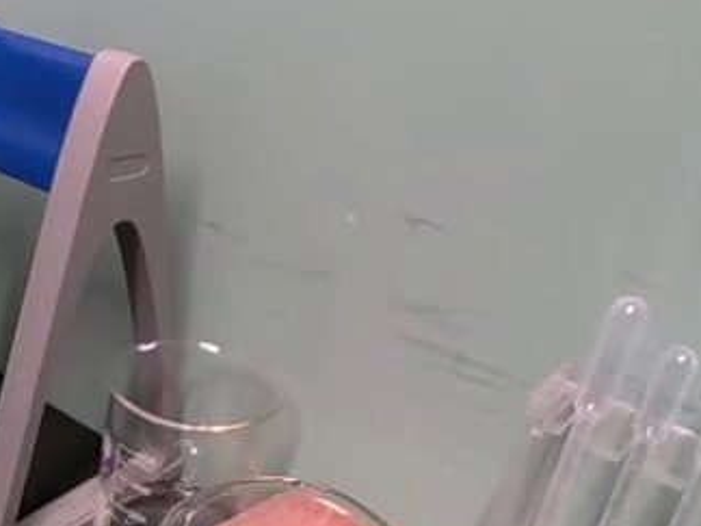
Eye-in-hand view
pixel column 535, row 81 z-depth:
38.7 centimeters
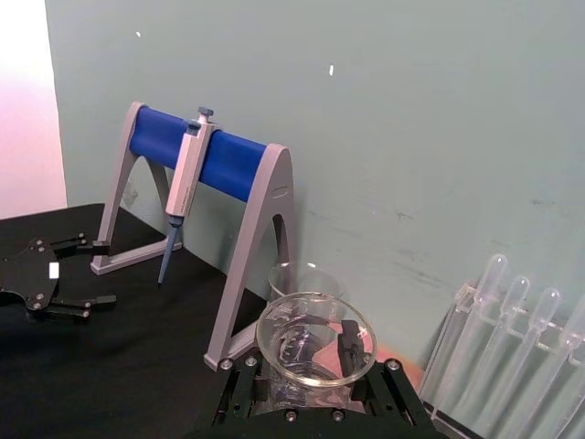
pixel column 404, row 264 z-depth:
42.6 centimeters
